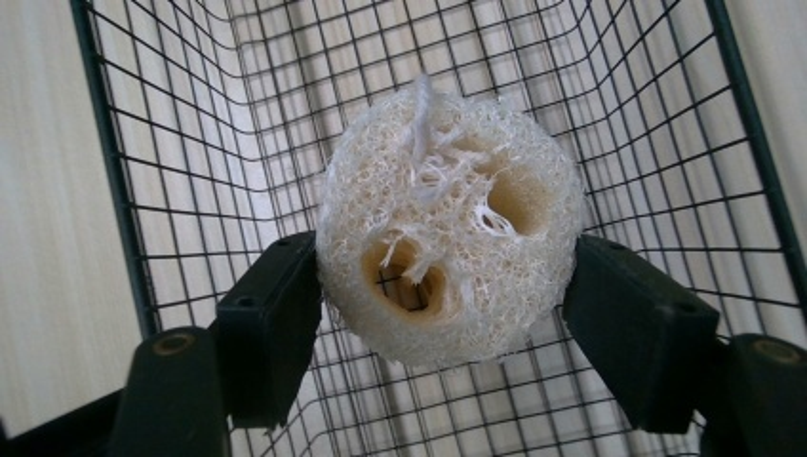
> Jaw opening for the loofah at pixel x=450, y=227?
56 mm
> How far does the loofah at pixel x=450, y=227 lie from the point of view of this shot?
85 mm
